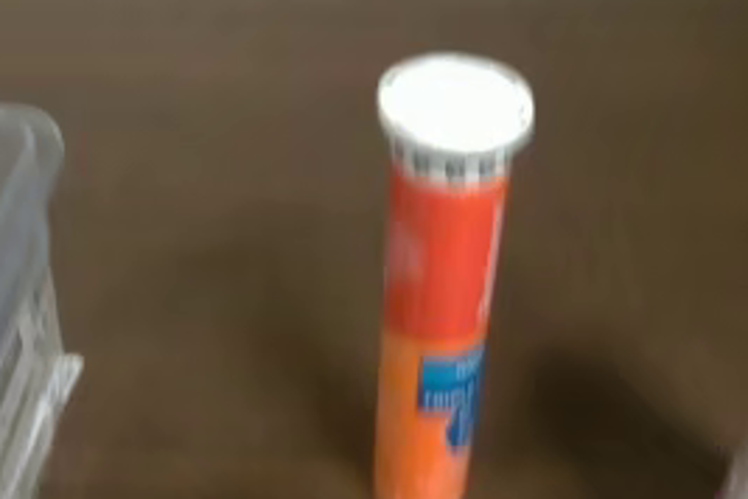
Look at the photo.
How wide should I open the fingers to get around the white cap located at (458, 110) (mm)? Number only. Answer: 32
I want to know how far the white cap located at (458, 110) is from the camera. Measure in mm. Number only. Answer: 194
